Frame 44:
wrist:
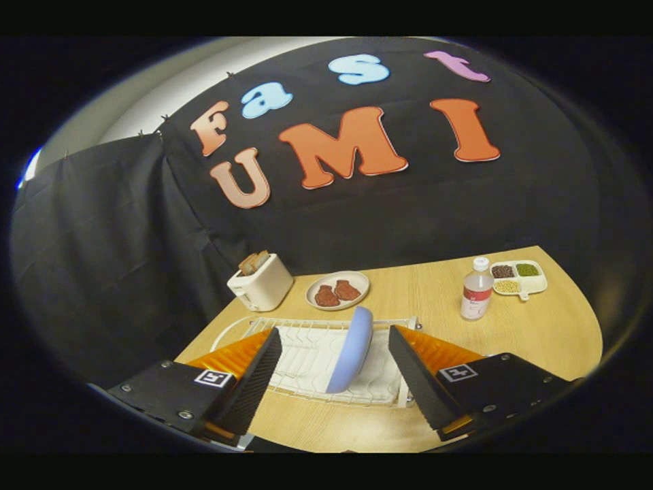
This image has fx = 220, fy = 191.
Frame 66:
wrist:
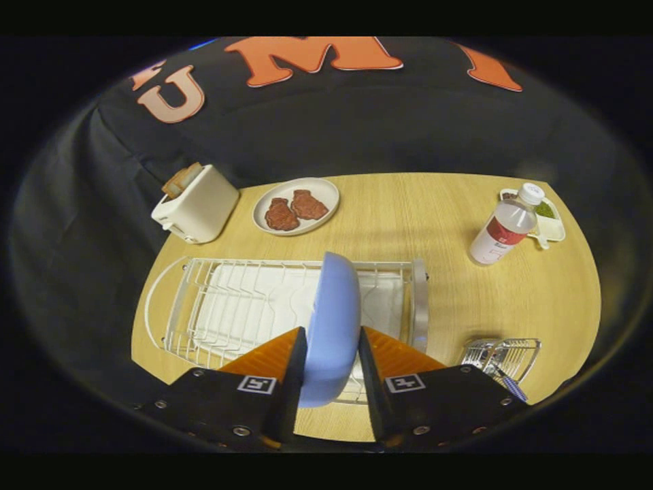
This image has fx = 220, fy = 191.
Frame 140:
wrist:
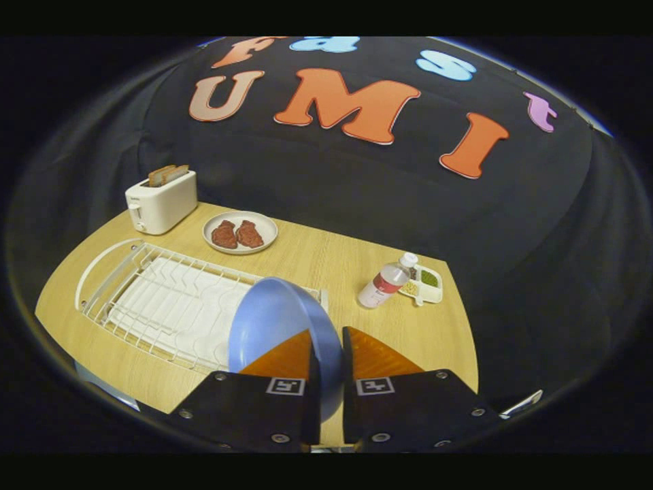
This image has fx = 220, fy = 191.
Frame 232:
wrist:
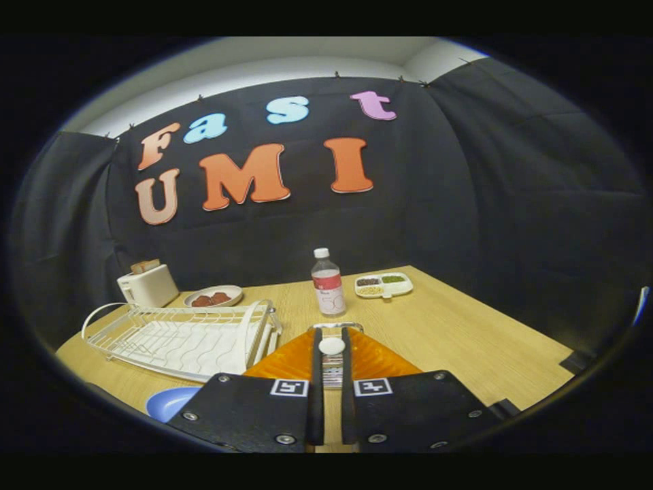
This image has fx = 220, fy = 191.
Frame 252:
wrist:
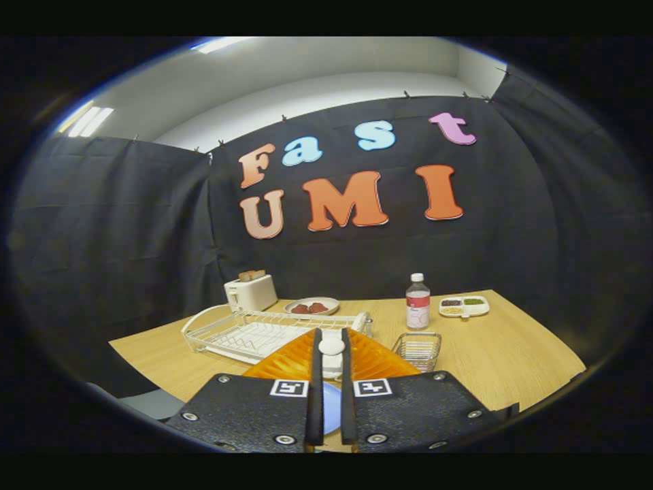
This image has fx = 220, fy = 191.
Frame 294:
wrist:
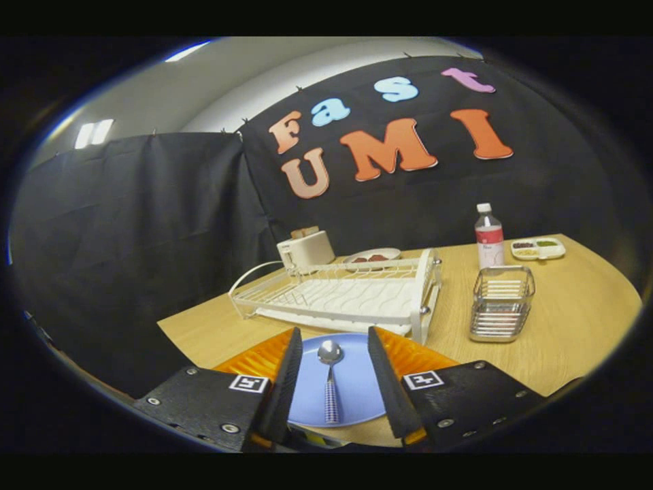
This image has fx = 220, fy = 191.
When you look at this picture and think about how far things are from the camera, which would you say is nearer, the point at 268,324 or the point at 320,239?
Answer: The point at 268,324
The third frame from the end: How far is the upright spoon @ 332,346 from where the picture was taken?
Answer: 114 millimetres
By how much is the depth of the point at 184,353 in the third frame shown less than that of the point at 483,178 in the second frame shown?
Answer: 115 millimetres
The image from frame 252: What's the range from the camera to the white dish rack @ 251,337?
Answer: 541 millimetres
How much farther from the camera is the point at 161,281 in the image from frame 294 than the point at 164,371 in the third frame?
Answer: 565 millimetres
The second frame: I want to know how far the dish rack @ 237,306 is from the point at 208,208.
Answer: 258 millimetres
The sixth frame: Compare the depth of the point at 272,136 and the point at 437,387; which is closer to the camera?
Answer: The point at 437,387
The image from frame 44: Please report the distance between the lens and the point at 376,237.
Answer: 674 millimetres
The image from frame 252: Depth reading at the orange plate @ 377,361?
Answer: 94 millimetres
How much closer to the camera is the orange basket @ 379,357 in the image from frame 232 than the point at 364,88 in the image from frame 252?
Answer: 809 millimetres
